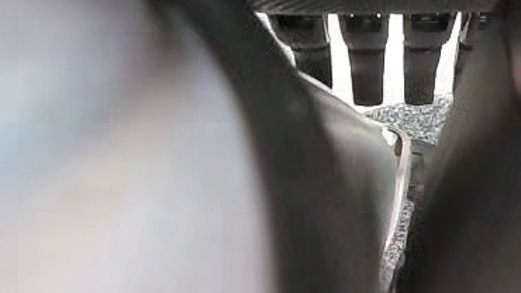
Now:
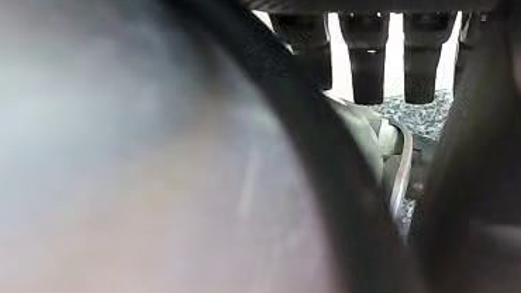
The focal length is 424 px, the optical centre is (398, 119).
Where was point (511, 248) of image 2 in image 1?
on the gripper
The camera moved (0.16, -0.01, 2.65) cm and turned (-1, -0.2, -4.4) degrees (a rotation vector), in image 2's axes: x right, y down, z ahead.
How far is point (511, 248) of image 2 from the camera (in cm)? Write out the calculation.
In image 1: it moves with the camera, so can't triangulate
Depth ≈ 6.3 cm
